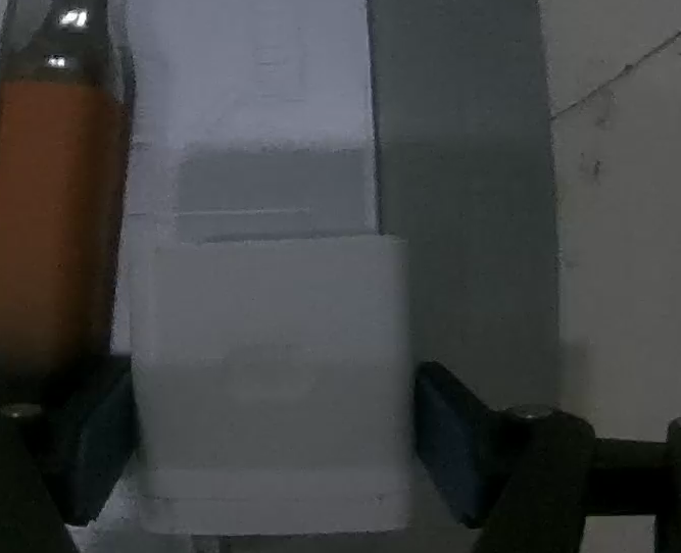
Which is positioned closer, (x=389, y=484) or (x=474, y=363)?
(x=389, y=484)

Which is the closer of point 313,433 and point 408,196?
point 313,433

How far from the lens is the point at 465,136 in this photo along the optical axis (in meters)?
0.188

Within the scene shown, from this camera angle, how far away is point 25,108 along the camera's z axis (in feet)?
0.505

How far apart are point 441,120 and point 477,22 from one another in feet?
0.094

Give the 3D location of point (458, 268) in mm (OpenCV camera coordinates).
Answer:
(29, -2, 188)

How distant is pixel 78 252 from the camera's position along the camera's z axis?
0.515 feet

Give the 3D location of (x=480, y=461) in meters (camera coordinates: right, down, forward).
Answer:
(0.019, 0.026, 0.103)

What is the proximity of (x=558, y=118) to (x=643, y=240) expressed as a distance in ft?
0.136

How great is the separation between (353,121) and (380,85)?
1.2cm

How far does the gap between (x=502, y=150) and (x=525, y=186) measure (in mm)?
11

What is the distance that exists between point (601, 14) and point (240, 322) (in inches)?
5.58

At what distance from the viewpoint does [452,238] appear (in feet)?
0.615

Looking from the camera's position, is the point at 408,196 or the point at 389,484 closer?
the point at 389,484

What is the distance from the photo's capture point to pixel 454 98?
187 mm

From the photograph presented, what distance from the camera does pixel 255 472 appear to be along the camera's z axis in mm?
122

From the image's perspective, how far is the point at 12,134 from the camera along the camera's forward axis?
154 mm

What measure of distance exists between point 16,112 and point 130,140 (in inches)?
1.13

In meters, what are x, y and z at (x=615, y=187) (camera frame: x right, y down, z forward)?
(0.076, -0.023, 0.199)

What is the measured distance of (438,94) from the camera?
18.6 centimetres

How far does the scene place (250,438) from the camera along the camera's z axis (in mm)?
122
